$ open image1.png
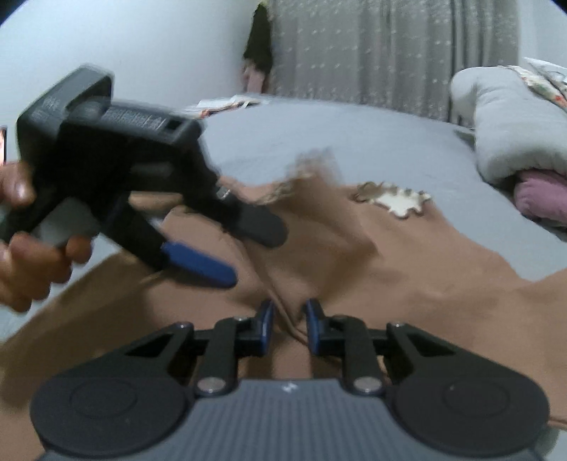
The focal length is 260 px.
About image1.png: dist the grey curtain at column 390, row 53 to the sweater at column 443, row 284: 2268 millimetres
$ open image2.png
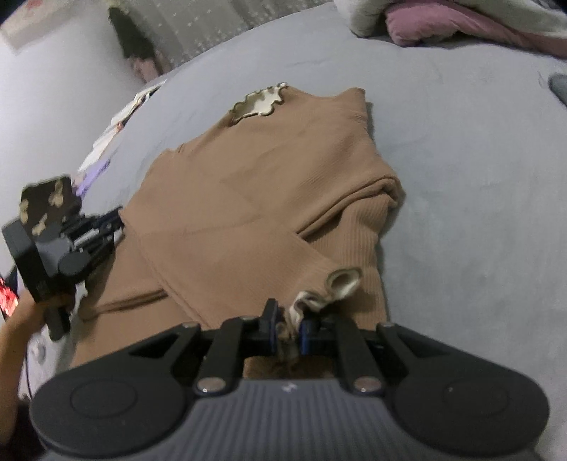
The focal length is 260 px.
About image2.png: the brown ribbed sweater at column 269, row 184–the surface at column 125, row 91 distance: 2501 millimetres
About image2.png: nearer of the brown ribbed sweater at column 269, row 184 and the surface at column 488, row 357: the surface at column 488, row 357
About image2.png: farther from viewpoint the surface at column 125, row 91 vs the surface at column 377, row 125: the surface at column 125, row 91
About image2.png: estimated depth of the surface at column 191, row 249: 215 millimetres
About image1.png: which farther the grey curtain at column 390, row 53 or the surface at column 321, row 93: the surface at column 321, row 93
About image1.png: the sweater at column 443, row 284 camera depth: 184 millimetres
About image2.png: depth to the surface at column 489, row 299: 112 millimetres
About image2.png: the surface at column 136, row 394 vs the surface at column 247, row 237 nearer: the surface at column 136, row 394
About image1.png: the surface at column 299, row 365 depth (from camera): 139 millimetres
